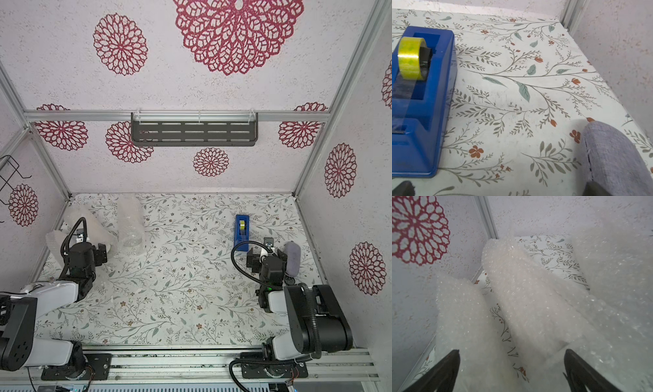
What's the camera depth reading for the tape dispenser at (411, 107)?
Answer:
15.8 cm
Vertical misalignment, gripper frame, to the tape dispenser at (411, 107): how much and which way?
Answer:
up by 0.6 cm
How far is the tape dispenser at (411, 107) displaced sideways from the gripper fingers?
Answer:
left by 8.1 cm
